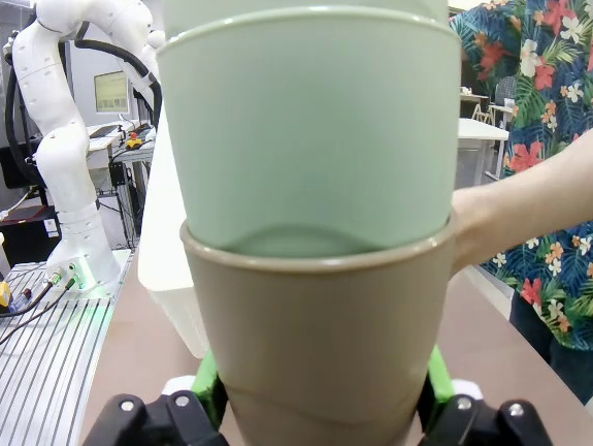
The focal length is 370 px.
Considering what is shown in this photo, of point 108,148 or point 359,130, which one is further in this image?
point 108,148

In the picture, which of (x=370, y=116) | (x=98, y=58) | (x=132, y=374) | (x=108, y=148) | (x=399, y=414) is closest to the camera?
(x=370, y=116)

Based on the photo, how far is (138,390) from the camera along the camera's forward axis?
396mm

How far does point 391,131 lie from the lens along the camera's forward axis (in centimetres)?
6.5

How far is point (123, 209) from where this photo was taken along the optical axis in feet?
7.763

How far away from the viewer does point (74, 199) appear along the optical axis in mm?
739

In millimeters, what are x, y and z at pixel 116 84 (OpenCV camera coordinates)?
(-1573, -1220, 2825)

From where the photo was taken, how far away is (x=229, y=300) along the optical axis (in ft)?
0.260

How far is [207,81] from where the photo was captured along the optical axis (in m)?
0.064

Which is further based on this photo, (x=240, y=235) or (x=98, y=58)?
(x=98, y=58)

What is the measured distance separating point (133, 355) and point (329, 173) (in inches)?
19.27

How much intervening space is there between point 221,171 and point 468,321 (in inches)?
20.97

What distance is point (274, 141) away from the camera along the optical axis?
2.53 inches

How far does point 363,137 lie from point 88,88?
16.384 ft

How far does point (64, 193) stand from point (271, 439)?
814 millimetres

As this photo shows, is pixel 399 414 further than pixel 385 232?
Yes

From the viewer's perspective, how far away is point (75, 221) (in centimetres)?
76.7

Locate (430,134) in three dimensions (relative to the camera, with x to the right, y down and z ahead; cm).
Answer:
(2.7, -1.8, 7.0)

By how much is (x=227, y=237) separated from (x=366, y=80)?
41 millimetres

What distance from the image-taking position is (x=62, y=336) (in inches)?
26.40

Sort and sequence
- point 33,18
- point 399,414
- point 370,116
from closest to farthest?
point 370,116, point 399,414, point 33,18

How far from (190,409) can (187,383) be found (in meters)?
0.014

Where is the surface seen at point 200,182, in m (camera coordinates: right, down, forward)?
(-0.020, -0.008, 0.074)
